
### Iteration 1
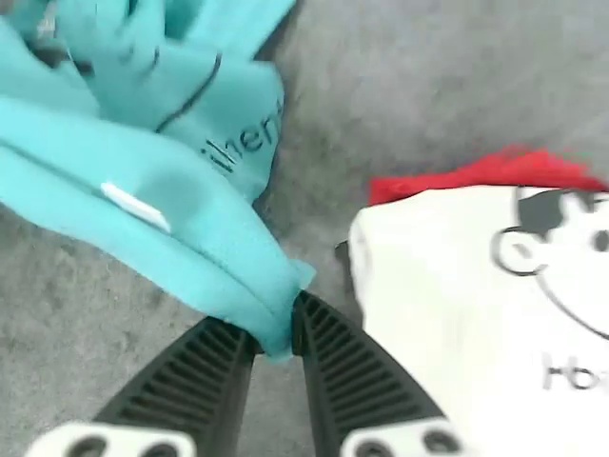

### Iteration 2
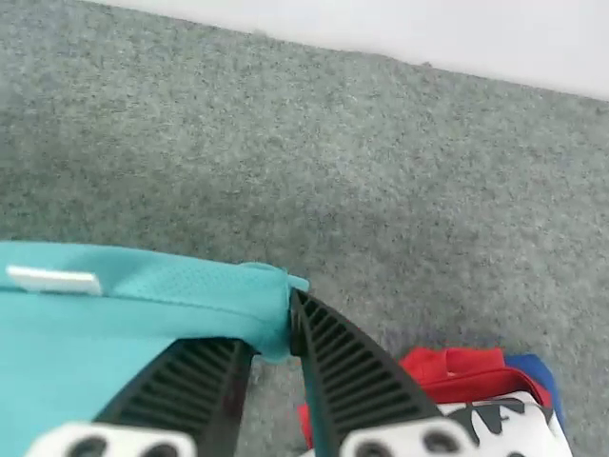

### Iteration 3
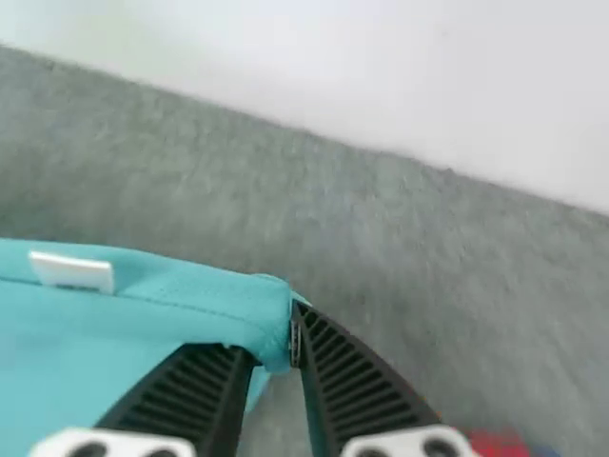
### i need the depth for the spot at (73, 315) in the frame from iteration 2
0.11 m

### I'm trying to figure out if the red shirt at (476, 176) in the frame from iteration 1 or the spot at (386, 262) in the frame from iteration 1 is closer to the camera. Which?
the spot at (386, 262) in the frame from iteration 1

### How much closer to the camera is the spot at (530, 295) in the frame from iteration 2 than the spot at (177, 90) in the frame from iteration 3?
0.07 m

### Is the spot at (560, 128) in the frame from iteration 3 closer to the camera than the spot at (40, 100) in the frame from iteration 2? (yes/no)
no

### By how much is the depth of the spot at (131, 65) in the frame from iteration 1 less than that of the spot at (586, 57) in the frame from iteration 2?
0.12 m

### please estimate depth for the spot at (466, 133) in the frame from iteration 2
0.36 m

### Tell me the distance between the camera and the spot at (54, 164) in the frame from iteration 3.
0.34 m

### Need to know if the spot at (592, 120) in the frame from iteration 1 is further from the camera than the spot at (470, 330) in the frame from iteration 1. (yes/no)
yes

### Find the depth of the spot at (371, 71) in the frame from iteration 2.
0.36 m

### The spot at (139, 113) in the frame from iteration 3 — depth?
0.37 m

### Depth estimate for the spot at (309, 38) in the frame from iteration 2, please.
0.36 m

